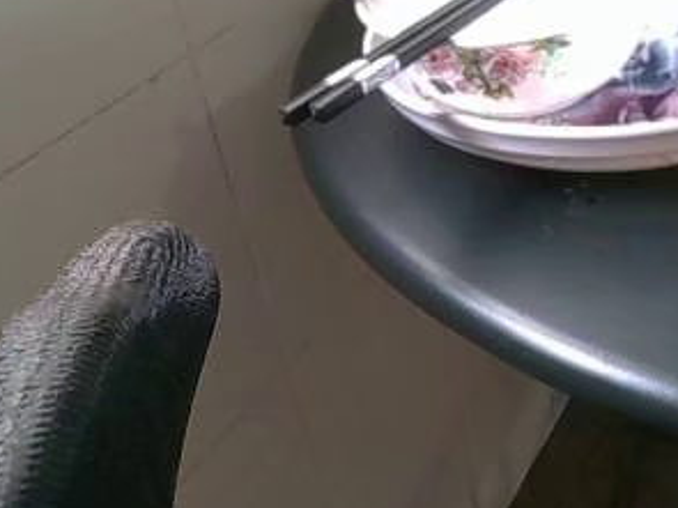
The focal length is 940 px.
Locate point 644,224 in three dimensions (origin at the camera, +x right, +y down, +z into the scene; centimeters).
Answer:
(10.6, -1.0, 31.9)

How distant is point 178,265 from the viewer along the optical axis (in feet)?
0.293

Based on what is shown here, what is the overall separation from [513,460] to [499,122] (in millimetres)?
757

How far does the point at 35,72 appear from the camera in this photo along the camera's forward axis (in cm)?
43.2

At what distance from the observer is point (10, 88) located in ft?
1.392

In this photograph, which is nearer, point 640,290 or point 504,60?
point 640,290

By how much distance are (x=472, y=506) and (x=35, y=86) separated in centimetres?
68.1

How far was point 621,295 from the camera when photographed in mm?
296

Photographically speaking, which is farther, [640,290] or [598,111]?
[598,111]

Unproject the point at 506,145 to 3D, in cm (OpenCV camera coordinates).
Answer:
(6.1, -3.9, 33.5)

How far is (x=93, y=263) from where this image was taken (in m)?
0.084

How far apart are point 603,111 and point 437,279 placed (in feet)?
0.358

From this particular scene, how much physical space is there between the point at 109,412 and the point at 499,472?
3.192 feet

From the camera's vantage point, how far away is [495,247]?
332 mm

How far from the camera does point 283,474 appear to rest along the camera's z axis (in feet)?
2.234

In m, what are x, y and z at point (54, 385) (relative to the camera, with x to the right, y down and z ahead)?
(-0.021, 0.010, 0.071)

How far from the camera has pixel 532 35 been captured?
33.7 centimetres

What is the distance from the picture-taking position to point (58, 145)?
453mm

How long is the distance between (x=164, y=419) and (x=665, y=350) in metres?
0.218
